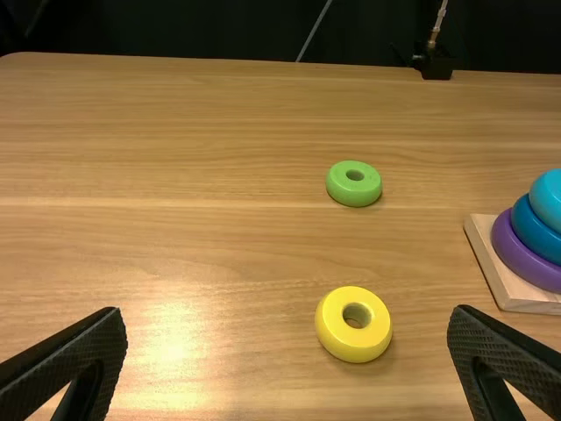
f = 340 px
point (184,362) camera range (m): 0.205
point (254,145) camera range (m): 0.383
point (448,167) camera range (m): 0.371
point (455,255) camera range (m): 0.278
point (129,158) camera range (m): 0.352
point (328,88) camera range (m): 0.503
